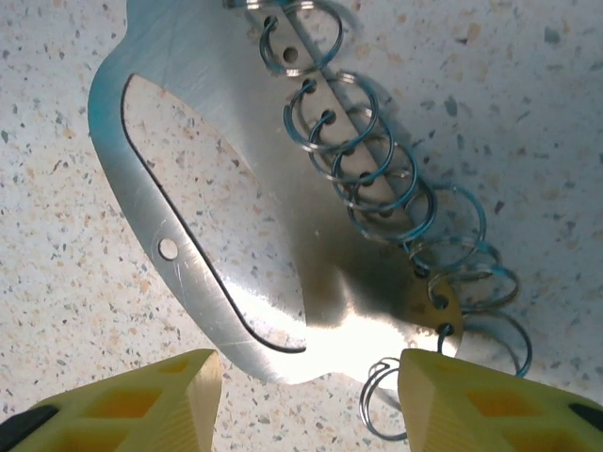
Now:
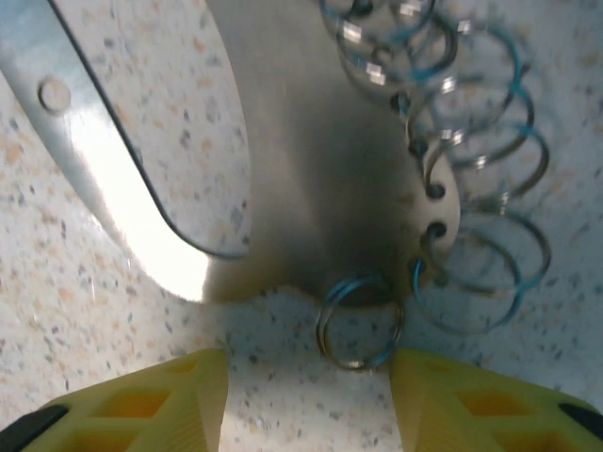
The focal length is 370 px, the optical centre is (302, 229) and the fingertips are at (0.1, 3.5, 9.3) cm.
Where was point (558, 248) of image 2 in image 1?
[555, 337]
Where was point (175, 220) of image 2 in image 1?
[253, 327]
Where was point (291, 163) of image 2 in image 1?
[330, 284]
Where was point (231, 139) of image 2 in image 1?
[286, 269]
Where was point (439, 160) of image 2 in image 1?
[440, 280]
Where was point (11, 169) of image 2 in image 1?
[144, 296]
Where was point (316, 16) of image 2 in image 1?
[333, 191]
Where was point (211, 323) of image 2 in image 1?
[285, 398]
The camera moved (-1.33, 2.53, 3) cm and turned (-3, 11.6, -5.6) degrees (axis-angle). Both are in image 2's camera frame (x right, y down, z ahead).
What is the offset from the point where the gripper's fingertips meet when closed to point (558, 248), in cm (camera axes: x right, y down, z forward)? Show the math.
Same point in image 1: (555, 337)
Lens distortion: small
With the camera's turn undone = (555, 337) rotated by (3, -11.6, 5.6) degrees = (446, 324)
Parallax in x = 446 − 558 = -112 px
Pixels from centre = 446 − 302 = 144 px
Depth = (focal length × move right − pixels from centre × move ahead) ÷ parallax = (370 × (-1.33) − 144 × 3) ÷ (-112) = (-492.1 − 432) ÷ (-112) = -924.1 ÷ (-112) = 8.3 cm
Right of the camera = (x − centre x) × depth ÷ focal length = (558 − 302) × 8.3 ÷ 370 = 5.7 cm
Down from the camera = (y − centre y) × depth ÷ focal length = (248 − 229) × 8.3 ÷ 370 = 0.4 cm
From the fingertips = (right, down, depth) − fingertips = (5.7, 0.4, 8.3) − (0.1, 3.5, 9.3) = (5.6, -3.1, -1.0) cm
Between the fingers? no
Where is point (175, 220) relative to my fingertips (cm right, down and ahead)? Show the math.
Same point in image 1: (253, 327)
Lens distortion: small
With the camera's turn undone = (253, 327) rotated by (3, -11.6, 5.6) degrees = (166, 302)
Parallax in y = 302 − 220 = 82 px
Pixels from centre = 302 − 229 = 73 px
Depth = (focal length × move down − pixels from centre × move ahead) ÷ parallax = (370 × 2.53 − 73 × 3) ÷ 82 = (936.1 − 219) ÷ 82 = 717.1 ÷ 82 = 8.7 cm
Right of the camera = (x − centre x) × depth ÷ focal length = (175 − 302) × 8.7 ÷ 370 = -3.0 cm
Down from the camera = (y − centre y) × depth ÷ focal length = (220 − 229) × 8.7 ÷ 370 = -0.2 cm
From the fingertips = (right, down, depth) − fingertips = (-3.0, -0.2, 8.7) − (0.1, 3.5, 9.3) = (-3.1, -3.7, -0.6) cm
Between the fingers? no
